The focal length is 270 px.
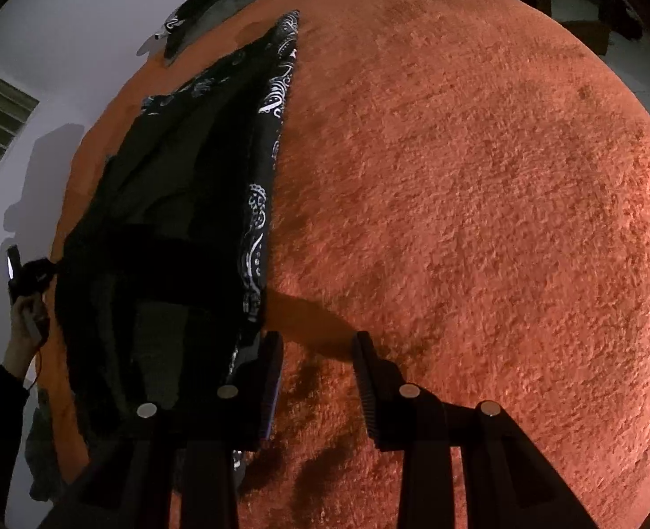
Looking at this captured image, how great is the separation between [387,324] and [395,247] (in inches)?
1.36

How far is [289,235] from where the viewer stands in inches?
5.84

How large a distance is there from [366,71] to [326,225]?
4.87 inches

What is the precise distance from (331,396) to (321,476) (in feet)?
0.15

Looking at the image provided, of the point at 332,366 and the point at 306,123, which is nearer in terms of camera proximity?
the point at 332,366

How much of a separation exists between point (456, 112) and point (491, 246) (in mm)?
80

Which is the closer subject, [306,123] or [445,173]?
[445,173]

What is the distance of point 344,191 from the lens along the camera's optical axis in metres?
0.14

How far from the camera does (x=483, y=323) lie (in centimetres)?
9.6

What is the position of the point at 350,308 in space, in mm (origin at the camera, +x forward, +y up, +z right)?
(123, -20, 12)

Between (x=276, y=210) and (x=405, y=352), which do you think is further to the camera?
(x=276, y=210)

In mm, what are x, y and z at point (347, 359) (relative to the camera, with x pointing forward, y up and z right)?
(117, -43, 10)

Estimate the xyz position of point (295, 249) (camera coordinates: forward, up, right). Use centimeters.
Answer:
(14.4, 0.8, -1.6)

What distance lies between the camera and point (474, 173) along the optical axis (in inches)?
4.41

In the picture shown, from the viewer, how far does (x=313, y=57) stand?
19.1cm

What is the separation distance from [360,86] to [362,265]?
4.93 inches

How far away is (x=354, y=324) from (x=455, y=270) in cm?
5.1

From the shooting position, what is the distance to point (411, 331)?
0.355 ft

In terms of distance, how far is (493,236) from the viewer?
102 mm

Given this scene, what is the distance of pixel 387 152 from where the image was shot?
0.14m

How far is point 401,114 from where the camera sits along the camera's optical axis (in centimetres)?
13.7
